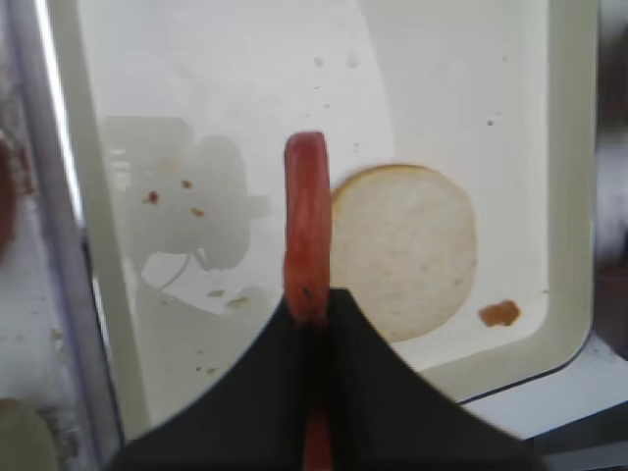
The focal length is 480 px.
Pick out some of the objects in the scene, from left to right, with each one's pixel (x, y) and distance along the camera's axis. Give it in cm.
brown food crumb: [28, 188]; 19.9 cm
brown food crumb: [62, 354]; 21.4 cm
brown food crumb: [152, 197]; 21.5 cm
white plastic tray: [197, 103]; 21.4 cm
round flat bread: [403, 244]; 24.1 cm
brown food crumb: [506, 312]; 28.5 cm

